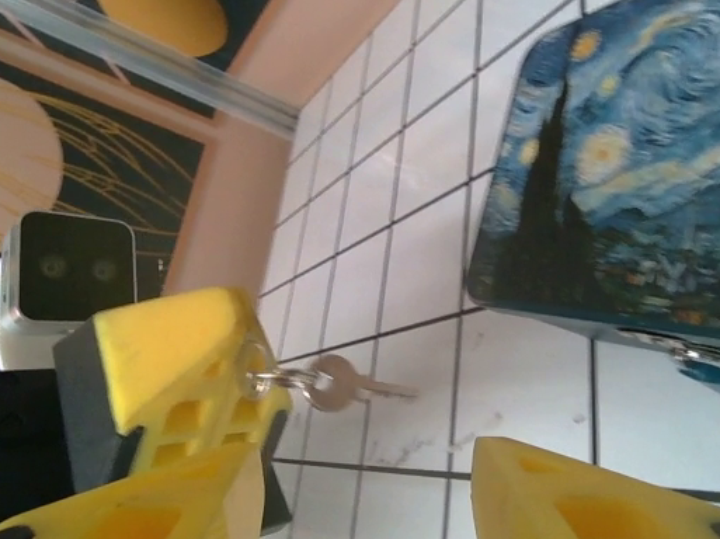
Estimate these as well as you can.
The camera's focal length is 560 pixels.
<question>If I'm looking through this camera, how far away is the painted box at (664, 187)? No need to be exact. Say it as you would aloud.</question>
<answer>seven inches</answer>
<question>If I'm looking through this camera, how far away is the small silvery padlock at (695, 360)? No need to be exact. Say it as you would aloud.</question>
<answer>seven inches</answer>
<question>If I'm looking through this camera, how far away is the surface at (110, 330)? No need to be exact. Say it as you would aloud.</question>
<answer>five inches</answer>
